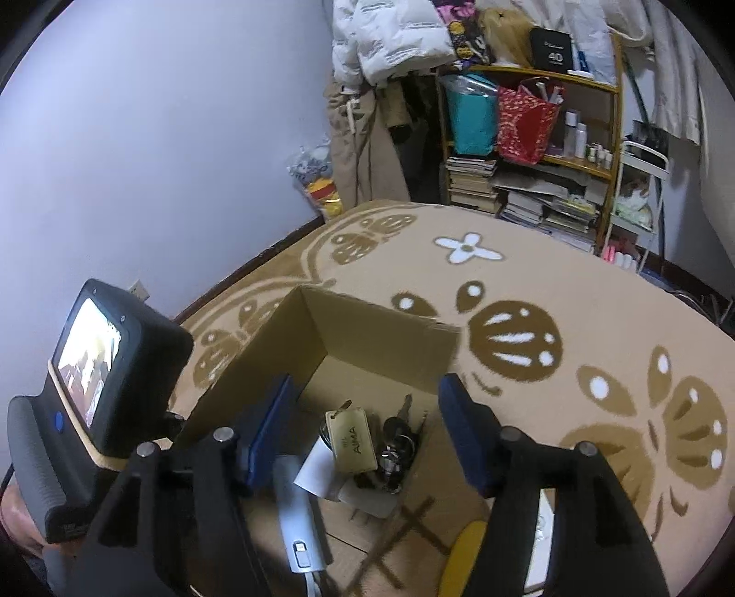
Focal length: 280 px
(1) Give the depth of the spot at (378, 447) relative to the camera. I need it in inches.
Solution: roughly 8.7 in
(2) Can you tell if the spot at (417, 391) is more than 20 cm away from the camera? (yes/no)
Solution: yes
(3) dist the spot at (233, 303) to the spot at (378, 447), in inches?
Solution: roughly 13.7 in
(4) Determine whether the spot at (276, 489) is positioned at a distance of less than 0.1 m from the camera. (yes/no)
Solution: no
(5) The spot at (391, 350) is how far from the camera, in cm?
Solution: roughly 24.3 cm
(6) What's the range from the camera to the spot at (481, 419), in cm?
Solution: roughly 8.1 cm
